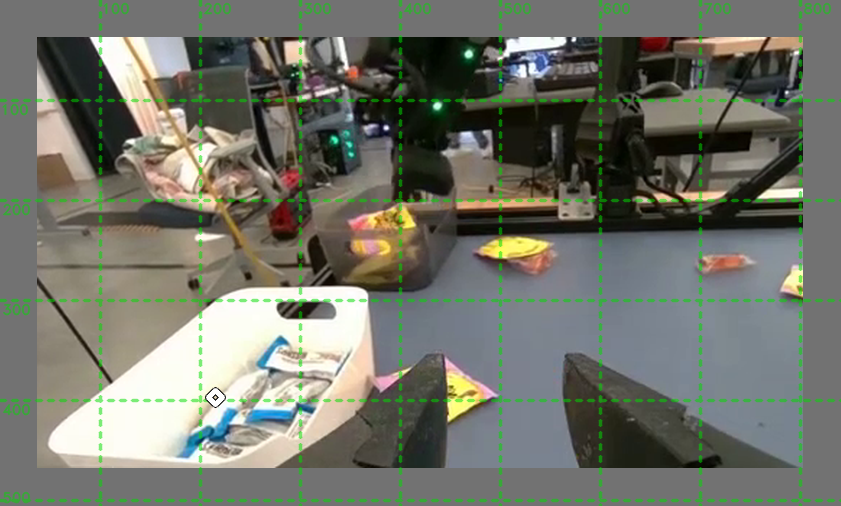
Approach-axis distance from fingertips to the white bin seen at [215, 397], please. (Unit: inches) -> Approximately 9.4 inches.
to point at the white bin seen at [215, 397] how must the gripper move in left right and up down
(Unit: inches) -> 8.5 inches to the left and 5.9 inches down to line up with the white bin seen at [215, 397].
